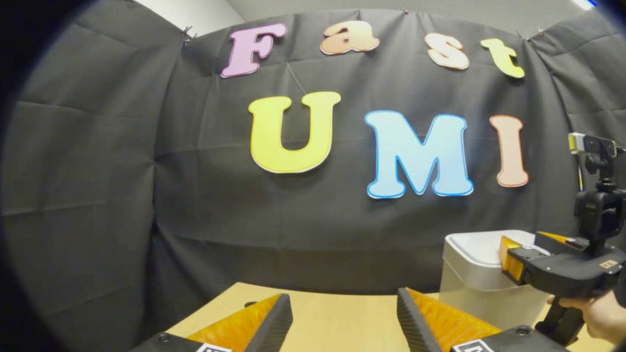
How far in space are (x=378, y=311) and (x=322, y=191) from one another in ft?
1.55

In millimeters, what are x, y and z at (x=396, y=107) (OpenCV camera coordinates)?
(285, -278, 740)

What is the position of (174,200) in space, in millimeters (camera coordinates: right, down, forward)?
(-600, 107, 863)

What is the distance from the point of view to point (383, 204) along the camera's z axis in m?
0.71

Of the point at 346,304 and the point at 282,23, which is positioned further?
the point at 282,23

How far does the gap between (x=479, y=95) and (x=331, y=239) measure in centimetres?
84.2

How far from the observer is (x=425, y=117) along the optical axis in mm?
717

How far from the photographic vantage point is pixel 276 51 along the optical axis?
2.879 ft

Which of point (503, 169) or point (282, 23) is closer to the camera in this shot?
point (503, 169)

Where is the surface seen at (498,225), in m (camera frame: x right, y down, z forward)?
(0.662, 0.190, 0.610)

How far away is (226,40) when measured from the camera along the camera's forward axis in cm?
95.2

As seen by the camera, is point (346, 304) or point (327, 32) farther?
point (327, 32)

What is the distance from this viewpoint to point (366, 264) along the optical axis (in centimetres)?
69.8

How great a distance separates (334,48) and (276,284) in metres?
1.08

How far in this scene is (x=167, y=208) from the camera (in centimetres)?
86.7

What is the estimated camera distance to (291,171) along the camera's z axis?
0.78 metres

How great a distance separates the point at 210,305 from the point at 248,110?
81.3 centimetres

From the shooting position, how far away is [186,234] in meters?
0.84

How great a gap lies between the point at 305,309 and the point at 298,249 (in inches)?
9.18

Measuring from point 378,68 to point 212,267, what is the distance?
1104 mm

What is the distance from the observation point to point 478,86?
0.68m
